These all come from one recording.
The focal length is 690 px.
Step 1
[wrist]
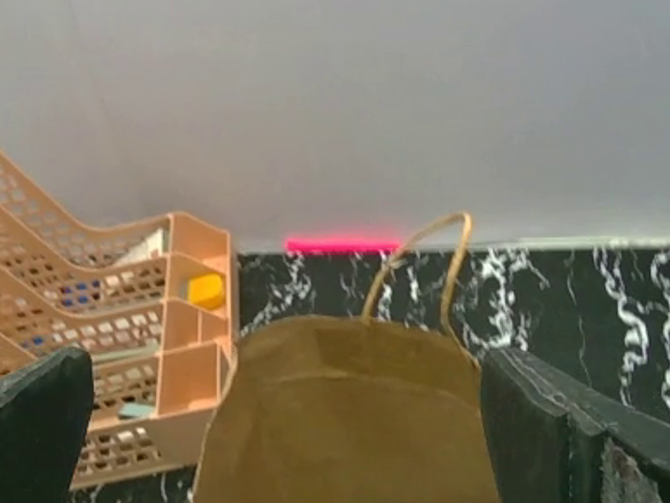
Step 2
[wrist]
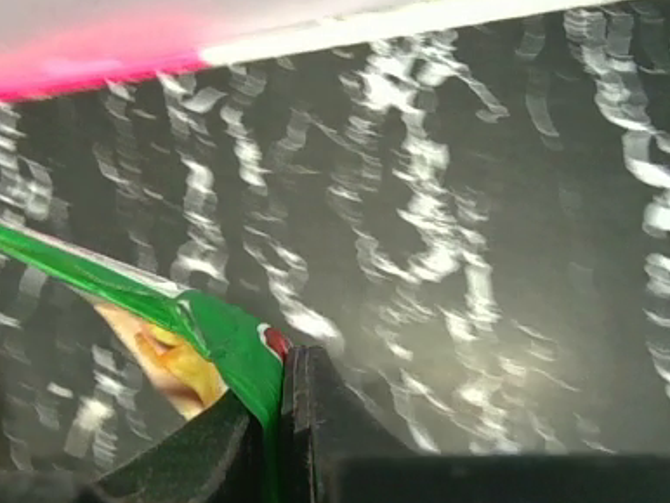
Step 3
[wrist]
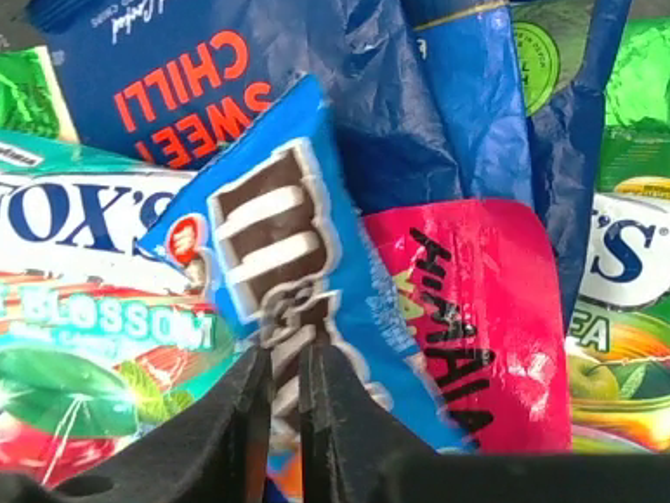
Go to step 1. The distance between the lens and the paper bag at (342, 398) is 18 inches.
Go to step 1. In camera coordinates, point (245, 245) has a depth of 37 inches.
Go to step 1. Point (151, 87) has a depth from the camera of 32 inches.
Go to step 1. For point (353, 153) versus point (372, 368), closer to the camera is point (372, 368).
